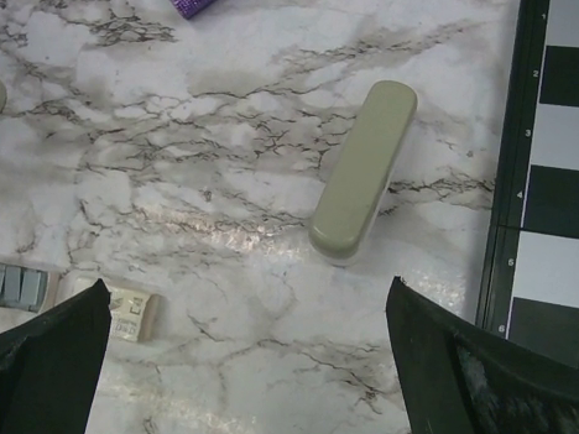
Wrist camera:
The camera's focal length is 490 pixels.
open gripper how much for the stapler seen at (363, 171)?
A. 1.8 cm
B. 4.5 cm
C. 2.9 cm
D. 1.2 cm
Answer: C.
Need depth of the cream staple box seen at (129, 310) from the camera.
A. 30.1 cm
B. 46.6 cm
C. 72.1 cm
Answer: A.
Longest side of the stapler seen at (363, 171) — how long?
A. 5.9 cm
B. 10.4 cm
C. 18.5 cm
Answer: B.
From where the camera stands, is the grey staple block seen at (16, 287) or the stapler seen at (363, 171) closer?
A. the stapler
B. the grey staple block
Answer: A.
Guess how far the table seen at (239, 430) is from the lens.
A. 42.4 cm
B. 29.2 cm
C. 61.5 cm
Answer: B.
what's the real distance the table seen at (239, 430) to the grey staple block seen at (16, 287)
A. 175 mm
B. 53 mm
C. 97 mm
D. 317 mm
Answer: A.
